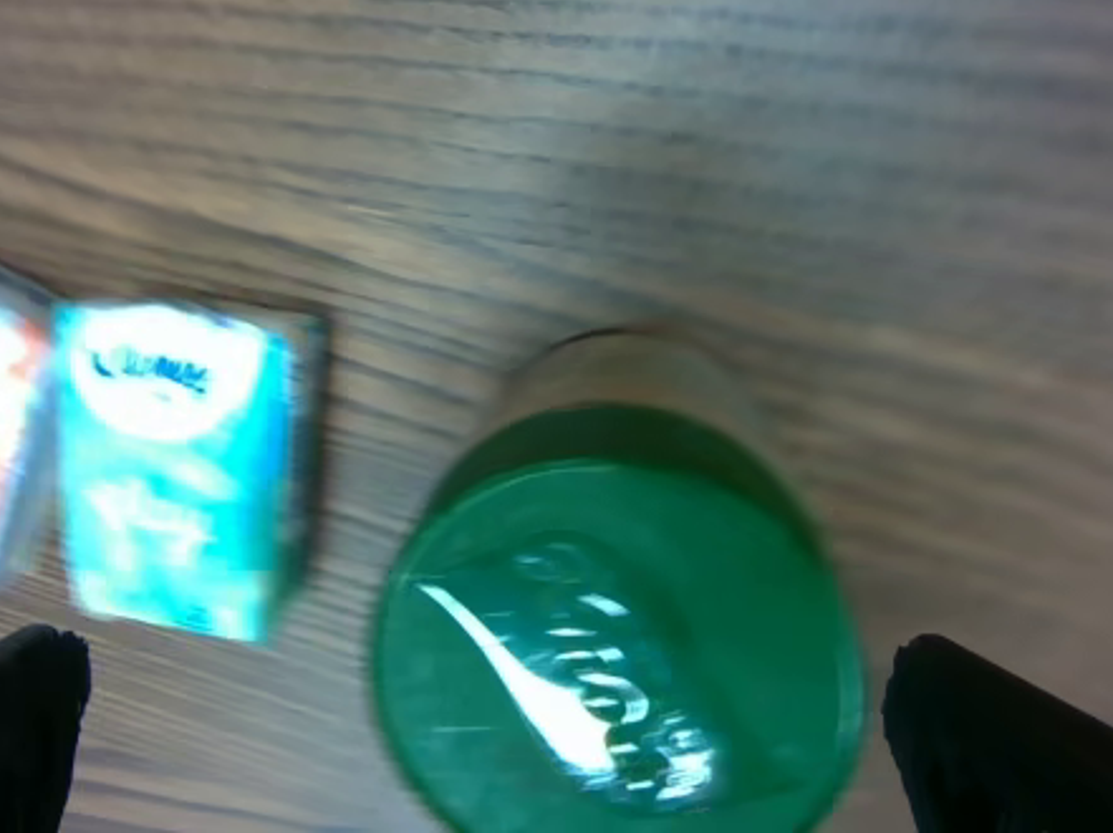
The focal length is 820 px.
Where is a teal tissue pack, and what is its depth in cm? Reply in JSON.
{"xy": [182, 526], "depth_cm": 17.7}
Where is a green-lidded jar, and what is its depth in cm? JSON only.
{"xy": [619, 670], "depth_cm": 10.4}
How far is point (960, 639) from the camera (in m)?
0.182
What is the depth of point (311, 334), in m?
0.182
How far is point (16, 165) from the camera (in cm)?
19.7
